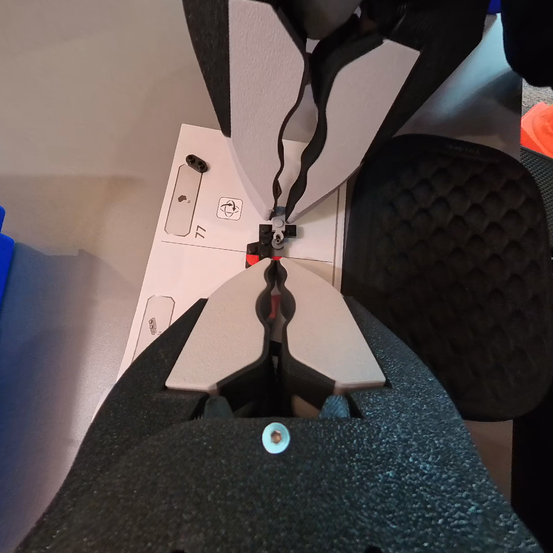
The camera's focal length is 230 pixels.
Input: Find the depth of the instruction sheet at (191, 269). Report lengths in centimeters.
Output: 15.2
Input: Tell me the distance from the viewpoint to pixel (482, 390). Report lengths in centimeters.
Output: 12.7
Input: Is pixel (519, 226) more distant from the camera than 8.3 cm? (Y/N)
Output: Y.
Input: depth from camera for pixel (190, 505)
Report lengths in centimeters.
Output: 4.1
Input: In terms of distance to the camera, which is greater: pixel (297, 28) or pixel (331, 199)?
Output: pixel (331, 199)
